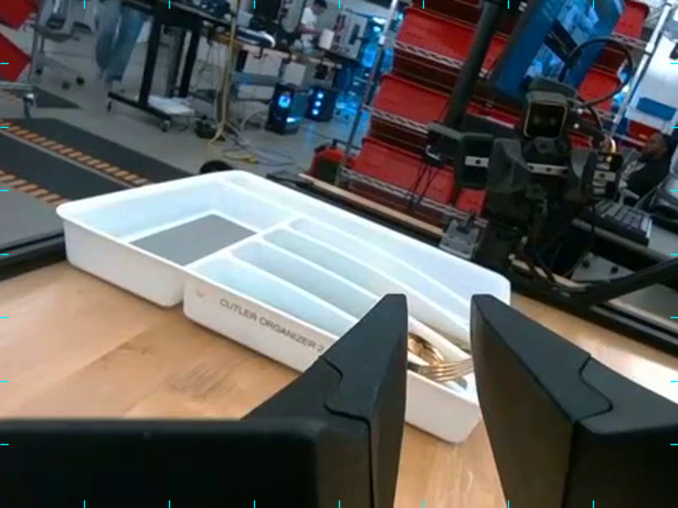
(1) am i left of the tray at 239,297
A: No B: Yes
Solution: A
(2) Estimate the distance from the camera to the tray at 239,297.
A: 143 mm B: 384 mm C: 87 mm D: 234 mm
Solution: B
